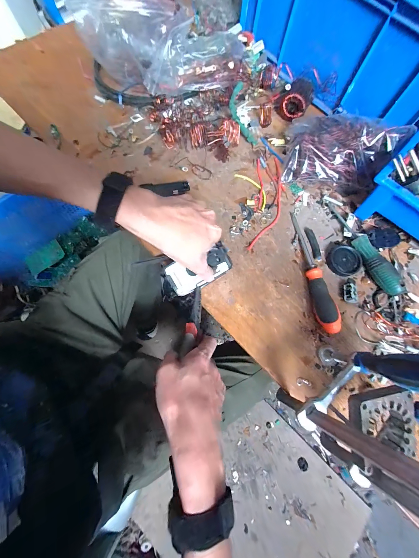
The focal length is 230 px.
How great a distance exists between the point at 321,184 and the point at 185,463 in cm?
48.7

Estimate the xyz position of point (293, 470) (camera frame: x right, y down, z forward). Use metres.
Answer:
(0.329, 0.749, 0.905)

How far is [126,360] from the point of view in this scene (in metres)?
0.481

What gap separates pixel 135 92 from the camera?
1.610ft

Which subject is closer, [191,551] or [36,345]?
[191,551]

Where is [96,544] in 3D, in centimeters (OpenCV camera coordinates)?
(-22.4, 52.7, 45.8)

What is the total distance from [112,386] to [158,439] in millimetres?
133

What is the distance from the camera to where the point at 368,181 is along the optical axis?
444mm

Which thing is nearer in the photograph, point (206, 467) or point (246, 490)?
point (206, 467)

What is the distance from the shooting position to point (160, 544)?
804 mm

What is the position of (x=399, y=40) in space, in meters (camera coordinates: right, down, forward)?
(0.304, -0.383, 0.371)

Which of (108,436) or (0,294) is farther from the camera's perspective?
(0,294)

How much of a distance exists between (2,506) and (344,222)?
0.585 meters

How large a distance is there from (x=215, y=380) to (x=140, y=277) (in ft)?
1.302

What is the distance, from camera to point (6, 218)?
859 millimetres

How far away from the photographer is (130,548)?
80.2 centimetres

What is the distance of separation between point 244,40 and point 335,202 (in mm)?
434

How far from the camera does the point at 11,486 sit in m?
0.245

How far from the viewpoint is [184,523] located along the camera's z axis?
0.186m

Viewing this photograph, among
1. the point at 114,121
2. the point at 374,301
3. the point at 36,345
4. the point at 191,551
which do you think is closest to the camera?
the point at 191,551

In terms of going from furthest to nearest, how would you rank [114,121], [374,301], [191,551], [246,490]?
[246,490]
[114,121]
[374,301]
[191,551]

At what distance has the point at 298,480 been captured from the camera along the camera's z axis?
89.5 cm

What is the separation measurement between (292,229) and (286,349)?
210 millimetres
